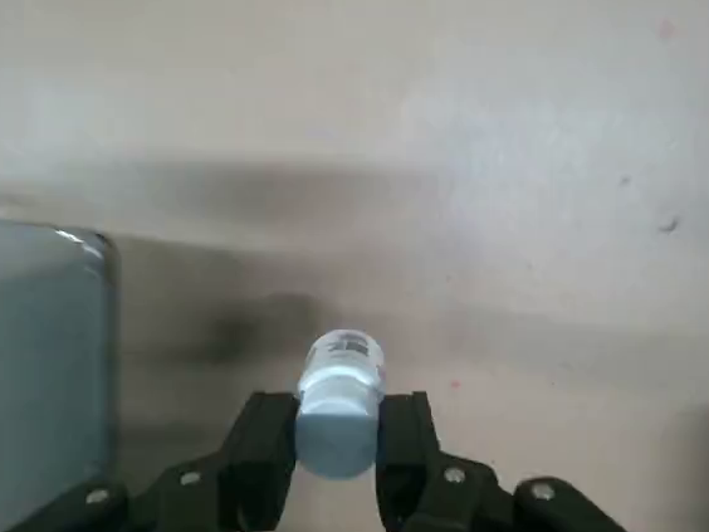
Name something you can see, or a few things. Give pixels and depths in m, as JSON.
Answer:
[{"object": "small white medicine bottle", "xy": [337, 390], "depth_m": 0.134}]

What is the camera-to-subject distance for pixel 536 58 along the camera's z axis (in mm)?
235

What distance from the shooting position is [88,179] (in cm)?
26.1

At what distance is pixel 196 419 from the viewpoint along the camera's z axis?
28.4cm

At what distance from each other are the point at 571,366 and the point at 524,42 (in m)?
0.172

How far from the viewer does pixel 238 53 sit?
24.4cm

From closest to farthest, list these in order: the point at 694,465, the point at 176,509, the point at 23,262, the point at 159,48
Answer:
the point at 176,509 < the point at 23,262 < the point at 159,48 < the point at 694,465

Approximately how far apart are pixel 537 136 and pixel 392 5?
0.316ft

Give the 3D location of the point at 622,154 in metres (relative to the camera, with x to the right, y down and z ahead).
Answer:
(0.137, -0.057, 0.242)

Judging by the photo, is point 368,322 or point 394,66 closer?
point 394,66

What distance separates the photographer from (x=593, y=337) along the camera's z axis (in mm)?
261

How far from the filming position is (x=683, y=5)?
22.7 cm

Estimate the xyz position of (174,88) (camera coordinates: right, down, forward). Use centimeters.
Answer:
(-9.2, -9.0, 24.9)

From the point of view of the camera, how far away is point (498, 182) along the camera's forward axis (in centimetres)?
24.8

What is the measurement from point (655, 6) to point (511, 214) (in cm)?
11.9

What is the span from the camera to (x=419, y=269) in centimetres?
25.9

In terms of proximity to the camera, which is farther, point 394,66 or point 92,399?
point 92,399

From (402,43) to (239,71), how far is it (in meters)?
0.083
